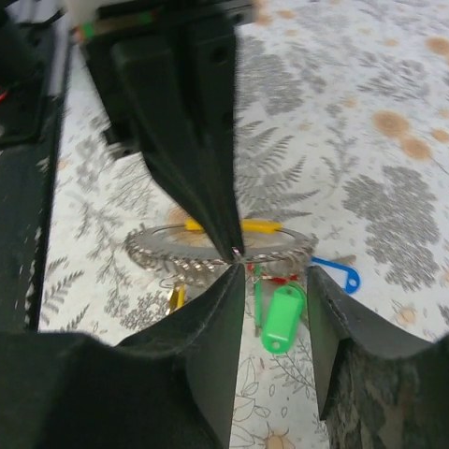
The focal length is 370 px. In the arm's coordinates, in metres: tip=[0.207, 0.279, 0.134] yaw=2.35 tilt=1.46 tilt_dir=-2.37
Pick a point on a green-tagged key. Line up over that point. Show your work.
Green-tagged key: pixel (283, 316)
Where the gripper would land: (264, 356)
Gap right in the image ≈ 0.012 m
Gap up in the image ≈ 0.022 m
Image right, in the arm's axes = (cos(yaw), sin(yaw)) = (cos(2.35), sin(2.35)) = (-0.703, 0.711)
Image up, in the arm's axes = (-sin(yaw), cos(yaw)) = (-0.711, -0.703)
Move = gap right * image right + gap up * image up = 0.012 * (-0.703, 0.711) + 0.022 * (-0.711, -0.703) = (-0.024, -0.007) m
New position = tip + move = (0.207, 0.279) + (-0.024, -0.007) = (0.183, 0.272) m
Distance to move = sqrt((-0.024)^2 + (-0.007)^2) = 0.025 m
Lined up already (within 0.02 m)? 0.025 >= 0.02, so no
